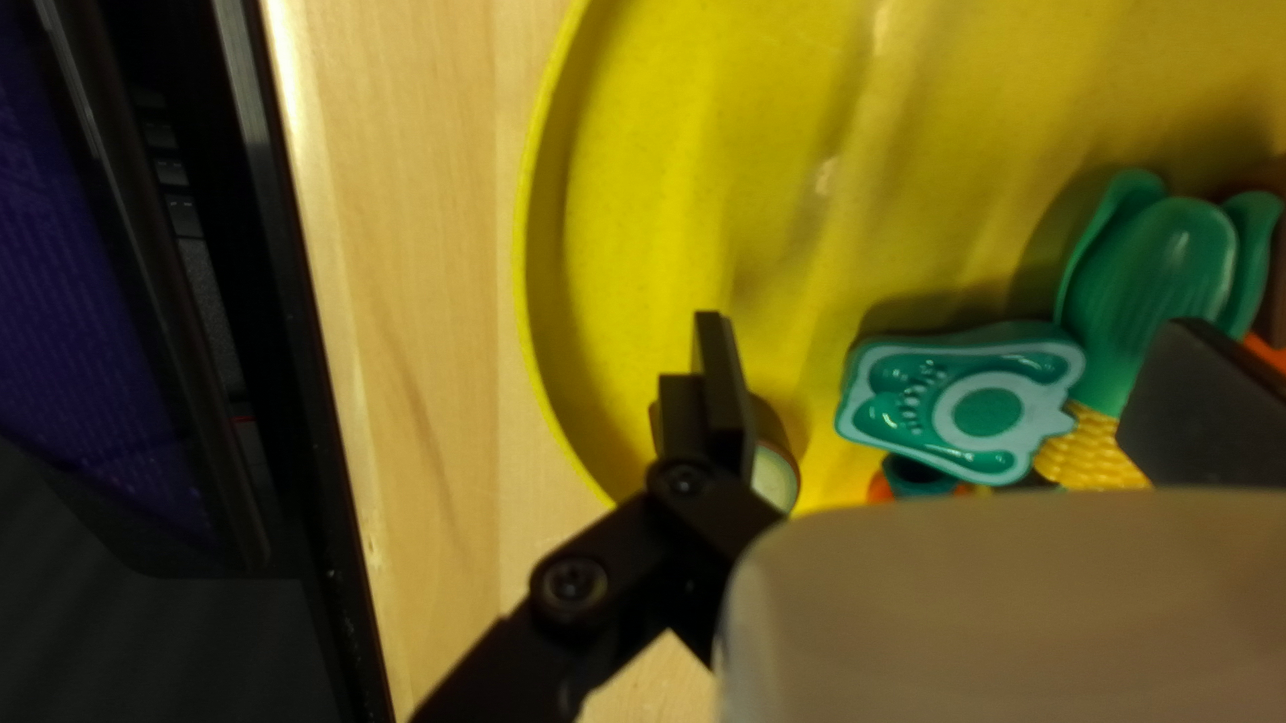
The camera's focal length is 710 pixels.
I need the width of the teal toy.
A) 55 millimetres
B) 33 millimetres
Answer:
A
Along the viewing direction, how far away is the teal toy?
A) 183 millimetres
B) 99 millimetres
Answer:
A
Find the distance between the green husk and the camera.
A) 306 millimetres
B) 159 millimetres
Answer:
B
